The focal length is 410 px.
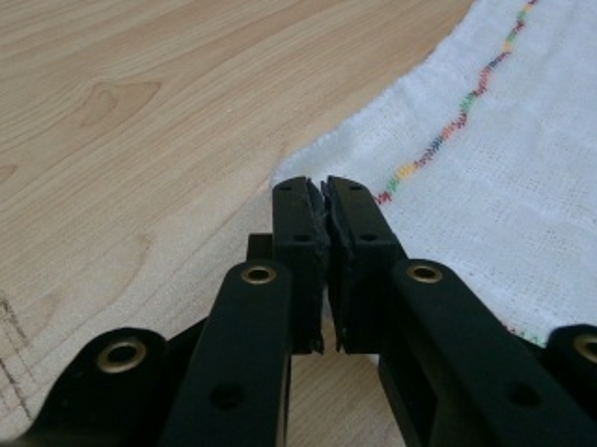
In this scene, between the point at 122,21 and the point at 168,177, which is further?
the point at 122,21

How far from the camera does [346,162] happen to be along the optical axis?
161 millimetres

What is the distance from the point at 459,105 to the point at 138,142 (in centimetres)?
13.9

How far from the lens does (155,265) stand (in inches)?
5.25

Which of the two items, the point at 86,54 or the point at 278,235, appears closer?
the point at 278,235

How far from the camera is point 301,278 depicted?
0.085m

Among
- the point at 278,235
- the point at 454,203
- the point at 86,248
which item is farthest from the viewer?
the point at 454,203

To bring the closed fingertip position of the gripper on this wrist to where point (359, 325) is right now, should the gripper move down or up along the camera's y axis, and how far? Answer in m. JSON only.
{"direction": "down", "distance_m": 0.019}

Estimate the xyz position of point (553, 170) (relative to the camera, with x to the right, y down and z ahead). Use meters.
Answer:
(0.104, -0.022, 0.167)

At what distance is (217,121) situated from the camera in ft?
0.548

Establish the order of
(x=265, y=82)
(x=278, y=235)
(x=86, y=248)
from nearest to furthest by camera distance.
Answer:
1. (x=278, y=235)
2. (x=86, y=248)
3. (x=265, y=82)

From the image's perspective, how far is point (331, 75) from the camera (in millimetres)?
186

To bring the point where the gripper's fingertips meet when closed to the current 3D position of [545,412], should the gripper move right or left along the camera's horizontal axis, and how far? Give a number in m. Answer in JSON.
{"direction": "right", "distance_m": 0.022}

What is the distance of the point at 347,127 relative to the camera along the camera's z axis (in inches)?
6.69

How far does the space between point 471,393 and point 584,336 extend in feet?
0.086

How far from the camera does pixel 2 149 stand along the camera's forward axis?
0.152m

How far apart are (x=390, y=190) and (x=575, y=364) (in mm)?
103

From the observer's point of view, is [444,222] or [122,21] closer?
[444,222]

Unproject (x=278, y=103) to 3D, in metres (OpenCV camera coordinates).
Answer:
(-0.009, -0.052, 0.175)

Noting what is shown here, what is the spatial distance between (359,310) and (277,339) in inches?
1.11

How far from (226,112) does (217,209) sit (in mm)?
48

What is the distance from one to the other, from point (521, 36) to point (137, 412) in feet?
0.804

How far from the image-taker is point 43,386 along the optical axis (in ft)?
0.369

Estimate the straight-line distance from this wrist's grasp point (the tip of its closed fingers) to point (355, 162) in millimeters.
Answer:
58

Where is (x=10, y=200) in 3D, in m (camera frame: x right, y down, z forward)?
(-0.103, -0.008, 0.141)

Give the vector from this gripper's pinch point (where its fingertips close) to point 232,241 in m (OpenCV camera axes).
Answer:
(-0.030, 0.004, 0.028)

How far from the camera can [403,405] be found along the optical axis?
72 millimetres
